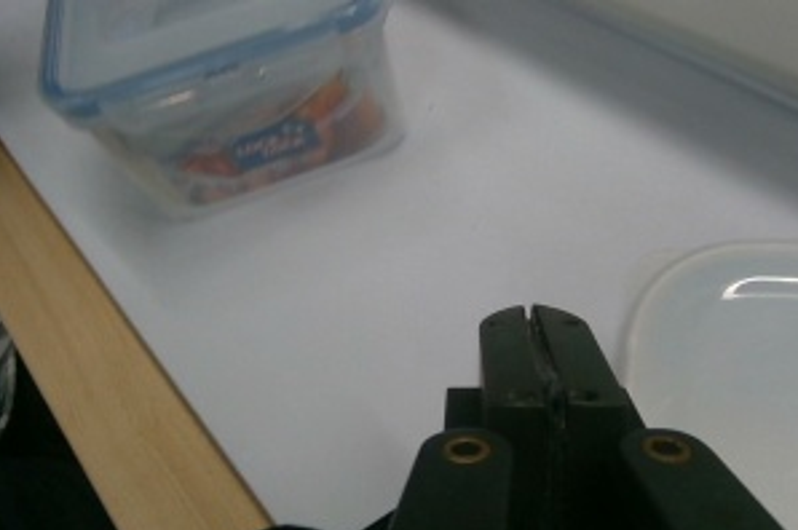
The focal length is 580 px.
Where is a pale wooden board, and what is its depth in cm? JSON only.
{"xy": [180, 504], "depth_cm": 19.5}
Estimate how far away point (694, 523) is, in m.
0.059
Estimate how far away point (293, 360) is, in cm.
21.0
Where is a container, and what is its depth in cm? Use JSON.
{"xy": [231, 95], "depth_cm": 20.3}
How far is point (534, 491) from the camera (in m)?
0.079
